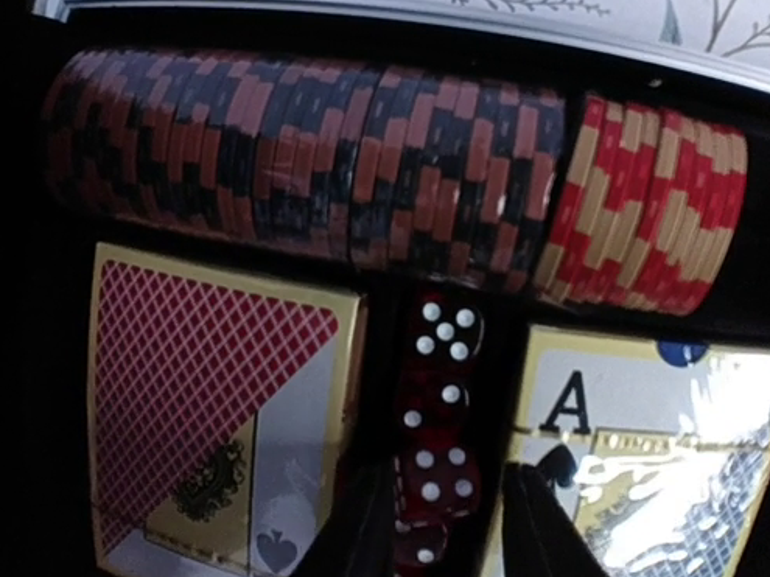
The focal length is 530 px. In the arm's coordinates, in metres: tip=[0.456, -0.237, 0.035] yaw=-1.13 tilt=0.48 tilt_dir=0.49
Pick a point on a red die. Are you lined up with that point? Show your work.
Red die: at (436, 473)
Where the gripper would land: (450, 470)
Gap right in the image ≈ -0.003 m
Gap up in the image ≈ -0.001 m
Image right, in the arm's axes = (cos(yaw), sin(yaw)) = (cos(-1.13), sin(-1.13)) = (0.427, -0.904)
Image up, in the arm's axes = (-sin(yaw), cos(yaw)) = (0.904, 0.427)
Move = gap right * image right + gap up * image up = -0.003 * (0.427, -0.904) + (-0.001) * (0.904, 0.427) = (-0.002, 0.002) m
Goal = tip + move = (0.456, -0.237) + (-0.002, 0.002) = (0.454, -0.235) m
Length of the move = sqrt((-0.002)^2 + 0.002^2) = 0.003 m
Lined up (within 0.02 m)? 0.003 < 0.02, so yes
